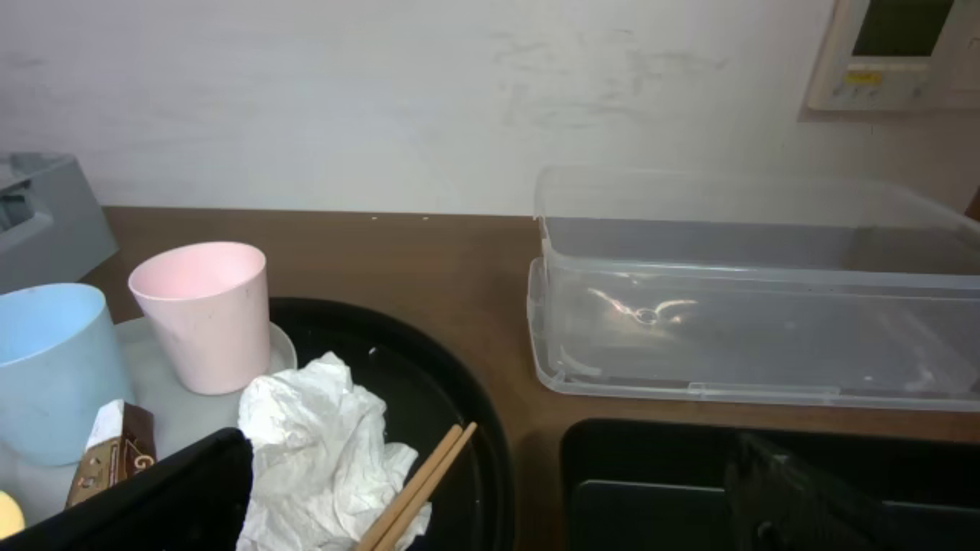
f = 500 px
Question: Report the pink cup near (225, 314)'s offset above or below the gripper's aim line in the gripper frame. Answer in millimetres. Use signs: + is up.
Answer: -75

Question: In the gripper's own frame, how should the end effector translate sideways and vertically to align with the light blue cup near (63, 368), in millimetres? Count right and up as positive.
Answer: [-216, -77]

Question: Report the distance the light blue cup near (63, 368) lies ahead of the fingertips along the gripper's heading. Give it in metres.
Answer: 0.135

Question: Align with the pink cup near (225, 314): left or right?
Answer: left

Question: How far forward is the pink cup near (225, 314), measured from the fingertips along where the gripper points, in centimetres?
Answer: 18.7

